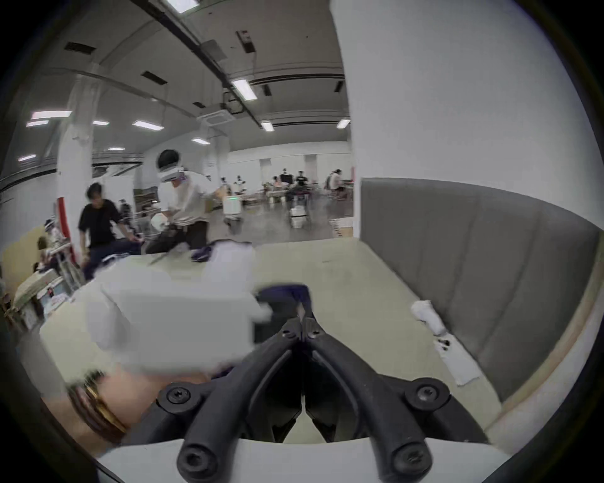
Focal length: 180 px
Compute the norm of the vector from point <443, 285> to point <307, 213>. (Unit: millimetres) My estimate is 2956 millimetres.
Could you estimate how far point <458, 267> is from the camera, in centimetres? It's about 33.3 centimetres away.
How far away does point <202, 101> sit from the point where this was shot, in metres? It's roughly 5.265 metres from the lens.
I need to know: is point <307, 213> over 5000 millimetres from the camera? no
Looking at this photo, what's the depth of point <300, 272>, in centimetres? That's 75.3 centimetres.
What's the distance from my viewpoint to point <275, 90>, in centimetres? It's about 577.6 centimetres away.
